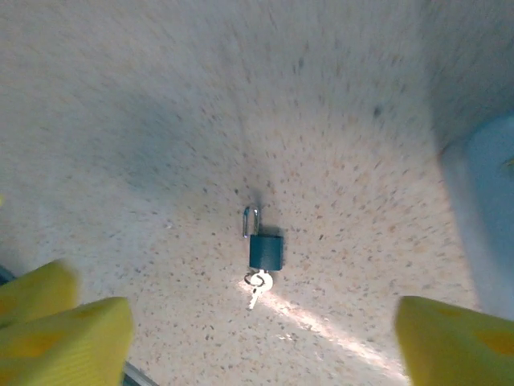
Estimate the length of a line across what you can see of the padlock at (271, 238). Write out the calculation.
Real size: about 2.4 cm
Opposite edges: (250, 238), (283, 238)
Size in the image = 283 - 250 = 33 px
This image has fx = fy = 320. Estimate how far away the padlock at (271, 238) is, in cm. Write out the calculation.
Distance = focal length * real size / size in the image = 320 * 2.4 / 33 = 23.3 cm
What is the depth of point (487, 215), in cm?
18.7
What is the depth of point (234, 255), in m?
0.249
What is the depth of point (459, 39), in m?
0.189
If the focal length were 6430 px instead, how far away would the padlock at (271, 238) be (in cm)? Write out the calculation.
Distance = focal length * real size / size in the image = 6430 * 2.4 / 33 = 467.6 cm
